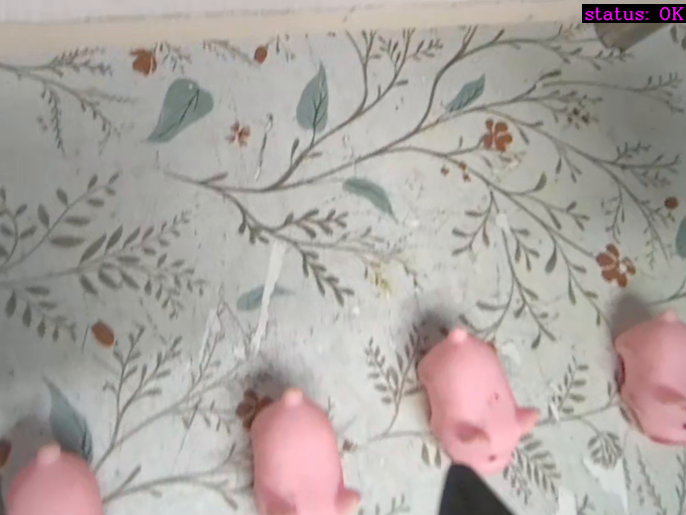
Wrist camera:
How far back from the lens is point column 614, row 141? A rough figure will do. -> ~33 cm.
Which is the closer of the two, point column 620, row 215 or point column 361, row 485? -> Point column 361, row 485.
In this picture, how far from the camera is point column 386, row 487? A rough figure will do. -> ~26 cm.
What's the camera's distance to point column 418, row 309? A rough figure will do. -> ~27 cm.
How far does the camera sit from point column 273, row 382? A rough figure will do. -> ~25 cm.
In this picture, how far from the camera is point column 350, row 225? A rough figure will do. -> ~27 cm.
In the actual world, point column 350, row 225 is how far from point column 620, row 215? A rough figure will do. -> ~14 cm.
